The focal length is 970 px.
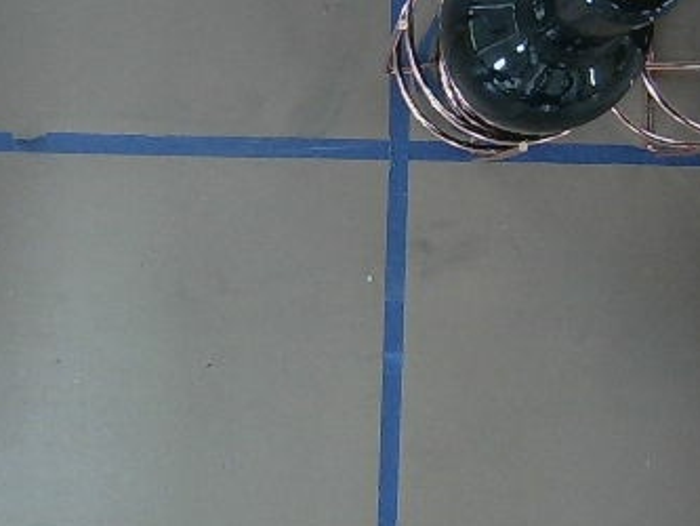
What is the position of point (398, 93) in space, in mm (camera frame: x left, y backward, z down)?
(-24, -482, -83)

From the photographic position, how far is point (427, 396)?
19.35 inches

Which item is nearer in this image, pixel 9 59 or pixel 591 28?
pixel 591 28

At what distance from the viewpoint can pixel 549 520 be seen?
496 mm

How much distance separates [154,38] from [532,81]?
9.18 inches

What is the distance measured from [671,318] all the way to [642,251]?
38 millimetres

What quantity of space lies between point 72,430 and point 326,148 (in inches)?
7.52

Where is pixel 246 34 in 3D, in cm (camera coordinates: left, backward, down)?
(5.0, -47.9, -11.1)

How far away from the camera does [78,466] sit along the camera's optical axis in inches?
19.39

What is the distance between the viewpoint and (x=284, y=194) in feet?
1.589

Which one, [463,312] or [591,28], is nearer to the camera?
[591,28]

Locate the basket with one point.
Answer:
(417, 62)

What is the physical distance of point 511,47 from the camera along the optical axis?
0.307m

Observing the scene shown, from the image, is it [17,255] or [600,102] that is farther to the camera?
[17,255]

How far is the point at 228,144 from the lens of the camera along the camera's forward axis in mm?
482

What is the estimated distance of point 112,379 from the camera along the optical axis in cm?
49.0

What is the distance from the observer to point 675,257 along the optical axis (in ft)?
1.600

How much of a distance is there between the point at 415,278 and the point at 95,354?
0.540ft
